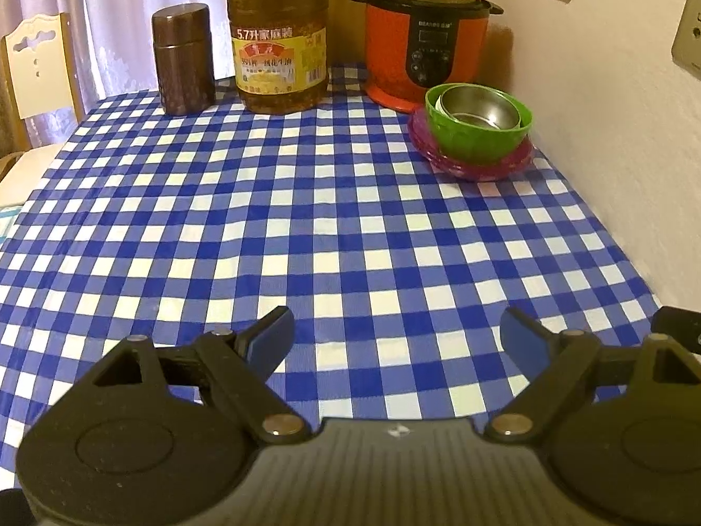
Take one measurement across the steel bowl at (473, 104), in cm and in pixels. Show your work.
True size: about 11.4 cm
Opposite edges: (441, 95), (520, 117)
Size in the image = sqrt((520 - 441)^2 + (117 - 95)^2) = 82 px
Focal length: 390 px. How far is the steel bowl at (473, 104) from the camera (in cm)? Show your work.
Depth = focal length * true size / size in the image = 390 * 11.4 / 82 = 54.2 cm
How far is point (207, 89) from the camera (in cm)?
63.6
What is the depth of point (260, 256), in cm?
40.1
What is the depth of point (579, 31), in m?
0.48
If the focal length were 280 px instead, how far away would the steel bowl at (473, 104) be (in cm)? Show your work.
Depth = focal length * true size / size in the image = 280 * 11.4 / 82 = 38.9 cm
